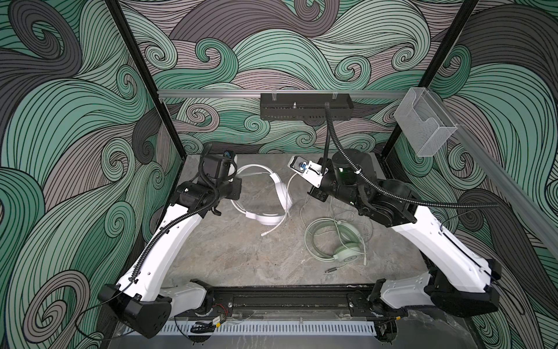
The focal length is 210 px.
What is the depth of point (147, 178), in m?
0.941
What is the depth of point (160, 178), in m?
1.053
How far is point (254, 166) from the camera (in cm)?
71.4
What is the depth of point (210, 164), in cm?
52.2
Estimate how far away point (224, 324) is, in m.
0.710
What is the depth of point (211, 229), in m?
0.945
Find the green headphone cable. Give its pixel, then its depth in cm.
(308, 231), 93.1 cm
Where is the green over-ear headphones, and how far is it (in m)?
(348, 251), 0.786 m
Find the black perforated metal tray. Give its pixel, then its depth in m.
(309, 106), 0.980 m
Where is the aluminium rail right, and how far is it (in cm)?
(504, 171), 62.4 cm
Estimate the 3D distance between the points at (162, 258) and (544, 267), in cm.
91.2
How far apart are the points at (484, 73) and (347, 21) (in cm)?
49.4
